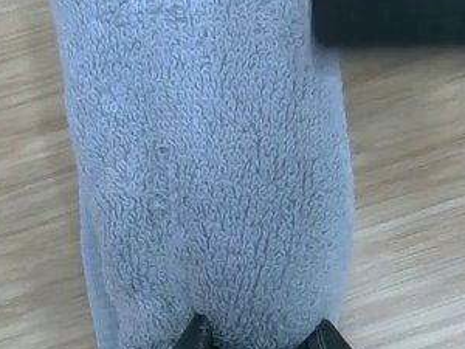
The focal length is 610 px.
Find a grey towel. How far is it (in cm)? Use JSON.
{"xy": [205, 101], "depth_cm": 12.2}
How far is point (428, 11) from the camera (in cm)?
7.2
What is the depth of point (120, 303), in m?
0.139
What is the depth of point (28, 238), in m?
0.170
